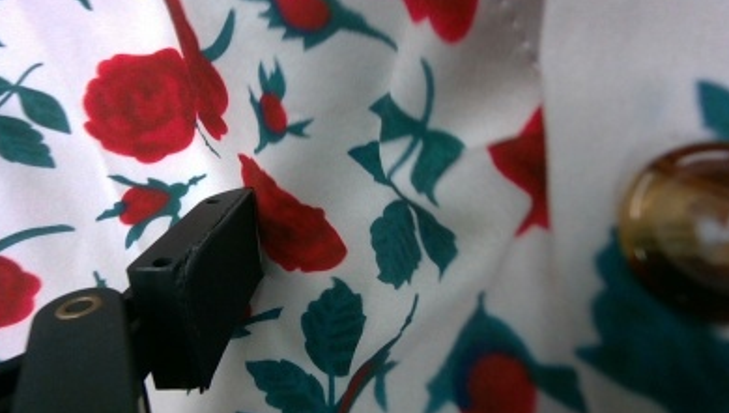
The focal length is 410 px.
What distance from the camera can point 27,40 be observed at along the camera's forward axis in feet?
0.358

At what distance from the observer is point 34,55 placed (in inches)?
4.30

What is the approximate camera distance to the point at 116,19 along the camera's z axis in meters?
0.112

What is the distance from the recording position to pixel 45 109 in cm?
10.9

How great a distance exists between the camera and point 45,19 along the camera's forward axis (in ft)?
0.361

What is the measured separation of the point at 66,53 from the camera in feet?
0.362

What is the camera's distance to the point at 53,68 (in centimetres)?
11.0

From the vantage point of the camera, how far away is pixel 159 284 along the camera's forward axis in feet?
0.216

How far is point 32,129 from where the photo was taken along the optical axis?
0.107 m
